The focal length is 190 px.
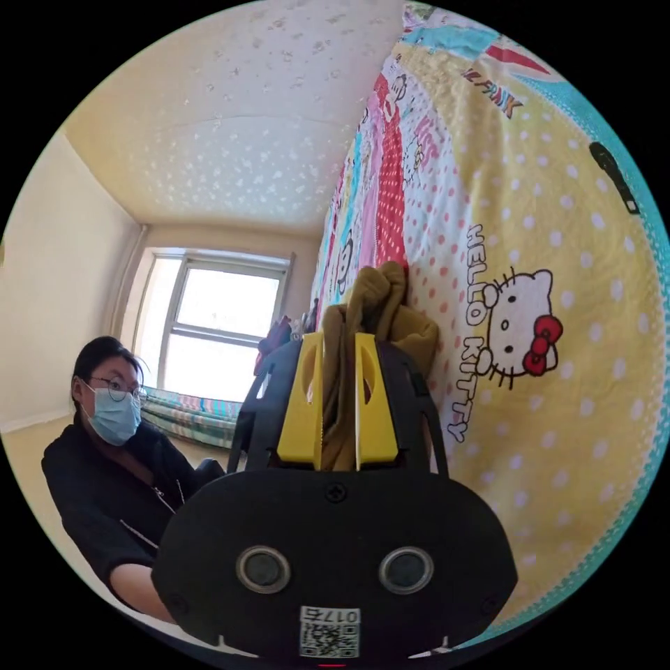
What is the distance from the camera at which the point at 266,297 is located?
2002 millimetres

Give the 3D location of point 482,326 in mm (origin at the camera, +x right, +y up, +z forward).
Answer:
(81, 9, 90)

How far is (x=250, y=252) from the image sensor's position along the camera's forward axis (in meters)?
1.751

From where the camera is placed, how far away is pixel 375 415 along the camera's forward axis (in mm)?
72

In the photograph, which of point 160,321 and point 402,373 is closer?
point 402,373

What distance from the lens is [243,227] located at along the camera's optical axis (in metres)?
1.697

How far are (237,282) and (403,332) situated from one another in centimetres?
220.1

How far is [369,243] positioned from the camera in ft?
1.109

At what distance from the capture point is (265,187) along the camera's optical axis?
3.867 ft

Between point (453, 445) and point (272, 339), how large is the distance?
37.66 inches

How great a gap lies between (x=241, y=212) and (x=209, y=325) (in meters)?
1.196

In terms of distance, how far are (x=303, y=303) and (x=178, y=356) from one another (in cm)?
152.7

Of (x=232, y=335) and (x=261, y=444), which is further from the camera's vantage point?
(x=232, y=335)

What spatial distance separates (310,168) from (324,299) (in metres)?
1.021

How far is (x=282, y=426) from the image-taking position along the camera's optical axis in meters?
0.068

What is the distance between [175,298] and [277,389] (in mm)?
2479

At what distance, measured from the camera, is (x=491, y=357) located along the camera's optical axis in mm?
82

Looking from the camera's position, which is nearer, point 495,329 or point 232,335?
point 495,329

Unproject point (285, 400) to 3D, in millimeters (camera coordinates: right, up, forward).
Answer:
(-21, -24, 77)

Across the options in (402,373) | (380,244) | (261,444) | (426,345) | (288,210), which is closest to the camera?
(261,444)

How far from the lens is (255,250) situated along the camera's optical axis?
178.3 cm

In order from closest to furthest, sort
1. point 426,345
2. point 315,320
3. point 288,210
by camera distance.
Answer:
point 426,345, point 315,320, point 288,210

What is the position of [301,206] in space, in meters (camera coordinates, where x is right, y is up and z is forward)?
(-0.291, 1.146, 1.403)
